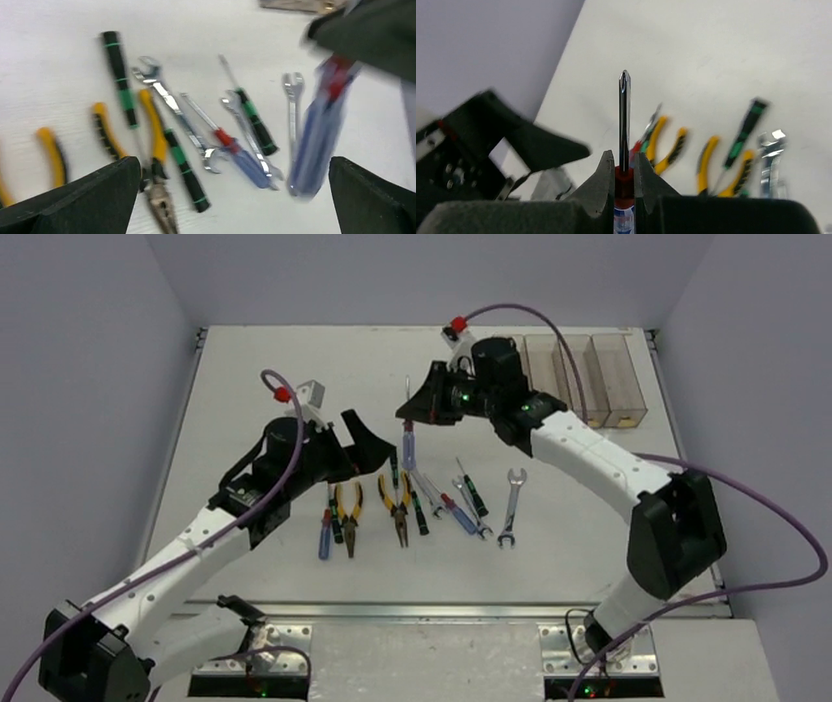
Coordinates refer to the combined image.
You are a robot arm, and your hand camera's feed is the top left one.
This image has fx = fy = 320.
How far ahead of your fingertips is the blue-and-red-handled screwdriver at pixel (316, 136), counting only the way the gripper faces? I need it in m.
0.023
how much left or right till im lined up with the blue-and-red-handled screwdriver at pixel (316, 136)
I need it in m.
right by 0.044
